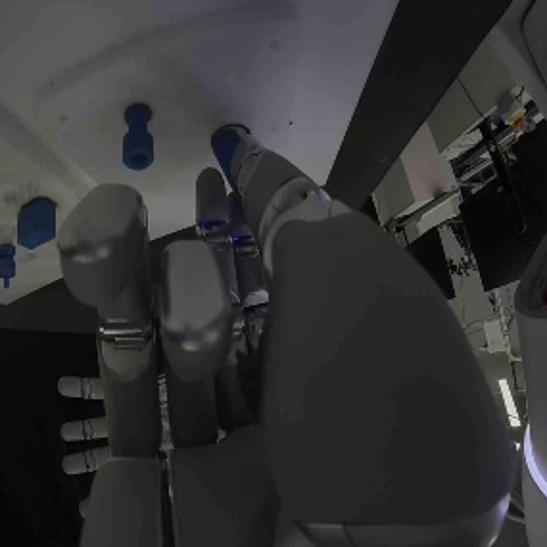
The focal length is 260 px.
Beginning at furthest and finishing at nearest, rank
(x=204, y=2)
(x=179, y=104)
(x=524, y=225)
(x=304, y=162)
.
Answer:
(x=524, y=225), (x=304, y=162), (x=179, y=104), (x=204, y=2)

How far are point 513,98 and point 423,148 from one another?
73.9 centimetres

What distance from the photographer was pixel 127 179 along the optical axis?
0.135m

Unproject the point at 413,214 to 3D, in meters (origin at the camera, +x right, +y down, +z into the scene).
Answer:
(0.896, -0.307, 1.485)

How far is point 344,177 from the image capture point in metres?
0.254

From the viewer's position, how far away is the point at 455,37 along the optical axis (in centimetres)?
10.8

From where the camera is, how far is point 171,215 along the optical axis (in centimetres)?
19.5

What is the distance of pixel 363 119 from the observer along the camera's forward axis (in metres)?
0.171

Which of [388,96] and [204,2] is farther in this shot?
[388,96]

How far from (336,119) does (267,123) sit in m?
0.055

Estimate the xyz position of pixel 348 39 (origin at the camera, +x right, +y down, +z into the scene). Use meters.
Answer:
(0.034, -0.092, 0.102)

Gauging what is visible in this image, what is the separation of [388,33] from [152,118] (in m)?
0.122

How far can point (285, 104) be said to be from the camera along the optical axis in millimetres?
126

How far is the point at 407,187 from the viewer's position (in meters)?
1.249

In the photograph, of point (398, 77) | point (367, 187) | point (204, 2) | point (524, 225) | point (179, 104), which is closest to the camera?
point (204, 2)

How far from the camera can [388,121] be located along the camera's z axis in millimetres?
181

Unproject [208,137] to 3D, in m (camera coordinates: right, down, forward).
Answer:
(-0.036, -0.058, 0.130)

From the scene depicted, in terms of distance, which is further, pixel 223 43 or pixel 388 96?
pixel 388 96

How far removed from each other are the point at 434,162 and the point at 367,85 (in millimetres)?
1517

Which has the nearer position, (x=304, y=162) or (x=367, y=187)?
(x=304, y=162)

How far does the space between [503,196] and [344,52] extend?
112.2cm

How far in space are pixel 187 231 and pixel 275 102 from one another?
5.64 inches

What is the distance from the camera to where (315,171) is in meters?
0.219
